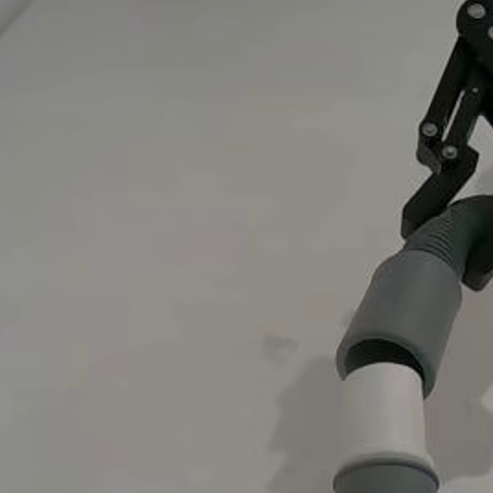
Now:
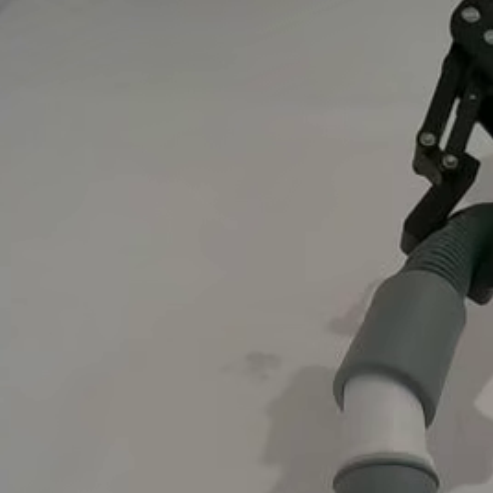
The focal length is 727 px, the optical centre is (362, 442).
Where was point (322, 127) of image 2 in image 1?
[333, 124]
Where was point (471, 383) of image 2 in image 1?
[476, 372]
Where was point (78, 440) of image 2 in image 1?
[101, 429]
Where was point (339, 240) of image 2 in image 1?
[349, 234]
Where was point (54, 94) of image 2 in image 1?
[72, 95]
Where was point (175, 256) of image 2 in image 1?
[191, 252]
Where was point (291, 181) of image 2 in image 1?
[302, 177]
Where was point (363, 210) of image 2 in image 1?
[372, 205]
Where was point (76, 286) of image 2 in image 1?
[97, 282]
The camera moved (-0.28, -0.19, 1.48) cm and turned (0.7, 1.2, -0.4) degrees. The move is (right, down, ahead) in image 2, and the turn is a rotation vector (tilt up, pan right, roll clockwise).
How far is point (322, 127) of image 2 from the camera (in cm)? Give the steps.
Match in image 1: (333, 124)
Lens distortion: small
With the camera's turn undone = (333, 124) rotated by (-0.7, -1.2, 0.4) degrees = (320, 134)
Parallax in y = 134 - 127 = 7 px, too small to triangulate
Depth ≈ 51.5 cm
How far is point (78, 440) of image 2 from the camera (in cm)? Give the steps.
Match in image 1: (101, 429)
Lens distortion: small
With the camera's turn undone = (101, 429) rotated by (-0.7, -1.2, 0.4) degrees = (84, 436)
Parallax in x = 84 - 78 = 6 px, too small to triangulate
Depth ≈ 31.8 cm
